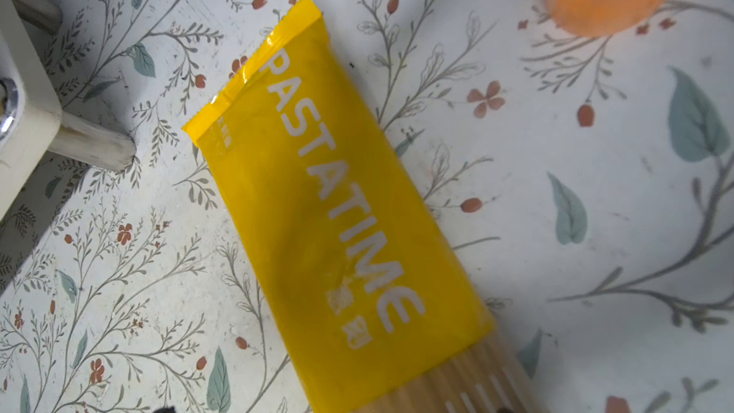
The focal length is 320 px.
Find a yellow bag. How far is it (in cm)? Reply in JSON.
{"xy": [377, 307], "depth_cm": 11.2}
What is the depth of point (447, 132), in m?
0.138
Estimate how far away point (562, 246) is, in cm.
11.8
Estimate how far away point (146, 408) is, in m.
0.196
